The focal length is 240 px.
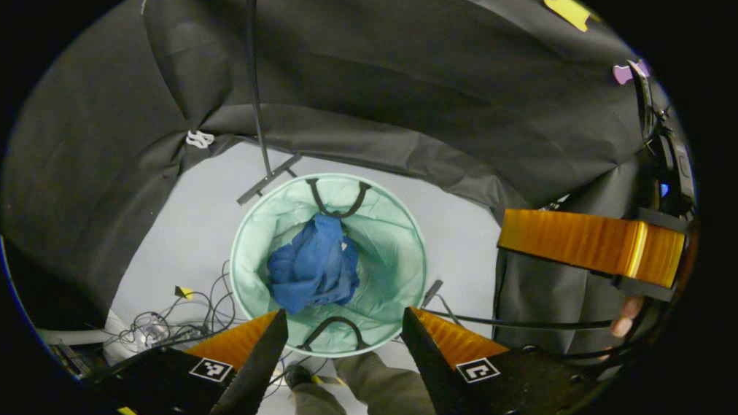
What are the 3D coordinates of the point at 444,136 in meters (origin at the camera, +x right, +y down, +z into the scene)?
(0.255, -0.269, 0.721)

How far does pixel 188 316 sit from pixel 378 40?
1.06 m

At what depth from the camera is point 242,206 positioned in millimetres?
723

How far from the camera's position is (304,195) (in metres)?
0.43

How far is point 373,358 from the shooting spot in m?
0.54

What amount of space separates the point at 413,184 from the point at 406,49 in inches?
25.70

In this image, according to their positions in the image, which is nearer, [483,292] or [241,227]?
[241,227]

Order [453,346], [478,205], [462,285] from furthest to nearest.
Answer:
[478,205], [462,285], [453,346]

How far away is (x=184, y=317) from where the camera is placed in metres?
0.51

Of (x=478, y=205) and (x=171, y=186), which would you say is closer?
(x=171, y=186)

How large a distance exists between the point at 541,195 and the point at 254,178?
1.15 meters

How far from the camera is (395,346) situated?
2.108 ft

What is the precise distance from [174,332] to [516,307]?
1276 millimetres

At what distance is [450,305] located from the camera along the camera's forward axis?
0.83m

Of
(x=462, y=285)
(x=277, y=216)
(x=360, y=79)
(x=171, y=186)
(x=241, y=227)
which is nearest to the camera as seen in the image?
(x=241, y=227)

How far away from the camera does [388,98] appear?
60.0 cm

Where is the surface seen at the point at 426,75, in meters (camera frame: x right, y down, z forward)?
(0.154, -0.386, 0.499)

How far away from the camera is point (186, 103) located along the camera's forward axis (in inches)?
20.96

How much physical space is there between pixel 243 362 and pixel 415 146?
32.03 inches

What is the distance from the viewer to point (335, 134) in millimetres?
756

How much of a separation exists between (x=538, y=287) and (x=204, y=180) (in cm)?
135.6

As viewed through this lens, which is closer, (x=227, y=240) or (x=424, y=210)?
(x=227, y=240)

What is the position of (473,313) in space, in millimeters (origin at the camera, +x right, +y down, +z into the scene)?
(455, 501, 826)
